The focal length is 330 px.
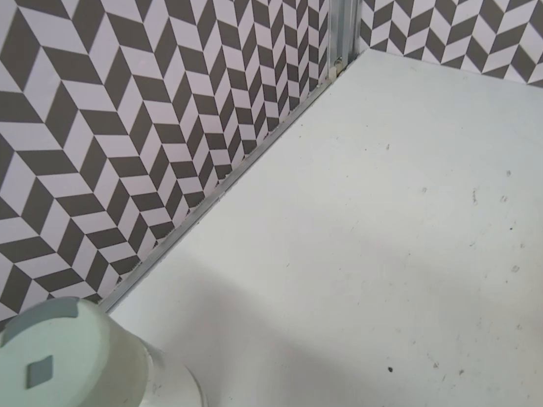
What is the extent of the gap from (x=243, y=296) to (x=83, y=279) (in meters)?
0.168

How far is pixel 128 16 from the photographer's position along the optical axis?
282mm

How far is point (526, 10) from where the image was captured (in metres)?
0.402

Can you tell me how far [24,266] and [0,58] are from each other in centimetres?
14.6

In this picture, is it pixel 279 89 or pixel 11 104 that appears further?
pixel 279 89

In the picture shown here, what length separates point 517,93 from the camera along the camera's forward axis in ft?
1.391

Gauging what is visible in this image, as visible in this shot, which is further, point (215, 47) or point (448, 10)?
point (448, 10)

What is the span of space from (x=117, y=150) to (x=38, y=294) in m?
0.141

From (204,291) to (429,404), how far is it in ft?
0.592

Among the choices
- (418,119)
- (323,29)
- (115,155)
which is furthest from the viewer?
(323,29)

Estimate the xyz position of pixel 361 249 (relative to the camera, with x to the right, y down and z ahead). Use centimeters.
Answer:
(8.0, 4.0, 28.7)

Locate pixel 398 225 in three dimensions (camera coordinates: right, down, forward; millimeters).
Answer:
(116, 21, 301)

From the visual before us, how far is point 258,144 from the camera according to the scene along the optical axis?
47.7 cm

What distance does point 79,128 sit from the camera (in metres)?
0.275

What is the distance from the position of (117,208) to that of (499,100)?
45.1cm

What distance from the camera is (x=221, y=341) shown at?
0.780ft

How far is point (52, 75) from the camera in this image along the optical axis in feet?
0.825

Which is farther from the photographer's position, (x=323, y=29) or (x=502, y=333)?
(x=323, y=29)

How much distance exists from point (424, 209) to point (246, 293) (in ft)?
0.600

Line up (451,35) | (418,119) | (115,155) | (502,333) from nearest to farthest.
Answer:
(502,333) < (115,155) < (418,119) < (451,35)

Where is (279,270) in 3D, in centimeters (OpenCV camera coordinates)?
(0.8, 5.6, 27.8)

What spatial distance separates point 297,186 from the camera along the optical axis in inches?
13.62

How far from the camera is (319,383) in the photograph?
8.34 inches
